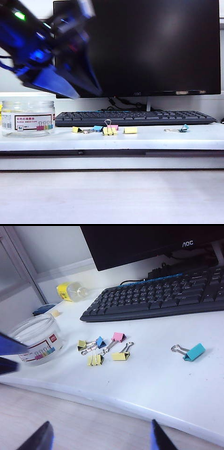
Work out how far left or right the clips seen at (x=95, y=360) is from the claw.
left by 1.7 inches

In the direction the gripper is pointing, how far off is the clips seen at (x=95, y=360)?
8.9 inches

